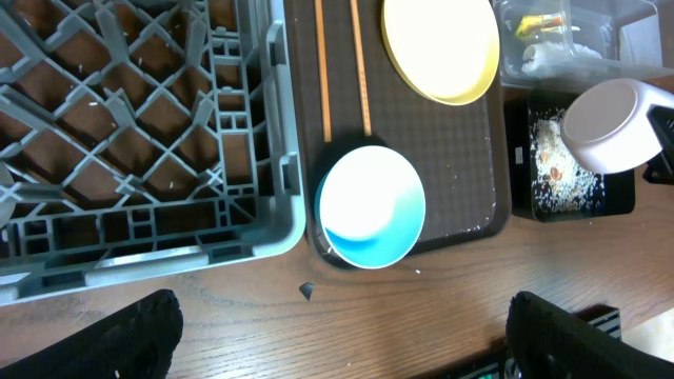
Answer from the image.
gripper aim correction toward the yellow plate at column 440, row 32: 129 mm right, then 62 mm up
